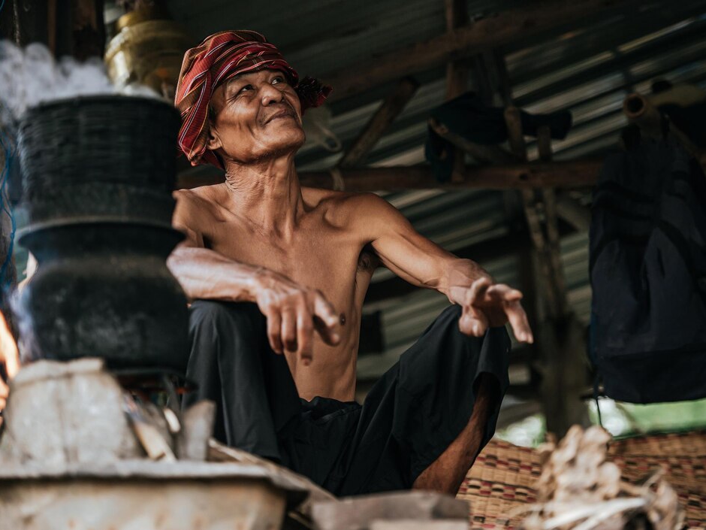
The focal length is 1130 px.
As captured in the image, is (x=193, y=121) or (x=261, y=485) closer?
(x=261, y=485)

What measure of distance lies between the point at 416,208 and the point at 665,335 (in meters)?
3.72

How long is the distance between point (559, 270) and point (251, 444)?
641cm

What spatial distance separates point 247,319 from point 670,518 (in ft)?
3.61

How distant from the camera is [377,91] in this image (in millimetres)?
7040

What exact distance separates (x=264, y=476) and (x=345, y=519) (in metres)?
0.17

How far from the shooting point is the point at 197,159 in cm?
370

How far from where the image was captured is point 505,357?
9.69 feet

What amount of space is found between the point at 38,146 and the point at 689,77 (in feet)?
21.1

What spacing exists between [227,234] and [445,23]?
11.7 ft

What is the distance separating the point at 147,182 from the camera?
2.37m

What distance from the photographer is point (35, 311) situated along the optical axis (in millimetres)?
2263

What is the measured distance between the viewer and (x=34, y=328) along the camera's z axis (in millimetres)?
2269

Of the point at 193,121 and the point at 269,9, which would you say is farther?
the point at 269,9

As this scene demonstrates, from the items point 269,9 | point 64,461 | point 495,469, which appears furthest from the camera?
point 269,9

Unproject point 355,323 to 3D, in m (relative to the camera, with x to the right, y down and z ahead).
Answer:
(0.01, 0.19, 3.68)

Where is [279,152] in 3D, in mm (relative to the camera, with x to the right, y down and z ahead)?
(-236, -359, 3618)

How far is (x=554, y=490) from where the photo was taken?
2283 mm

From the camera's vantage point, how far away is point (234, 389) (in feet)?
8.81

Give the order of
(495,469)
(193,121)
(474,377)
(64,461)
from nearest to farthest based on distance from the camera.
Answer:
(64,461) → (474,377) → (193,121) → (495,469)

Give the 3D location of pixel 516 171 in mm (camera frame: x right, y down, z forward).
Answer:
(993, -566, 6906)

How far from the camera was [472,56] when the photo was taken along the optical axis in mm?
6733

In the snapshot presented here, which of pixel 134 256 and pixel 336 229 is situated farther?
pixel 336 229
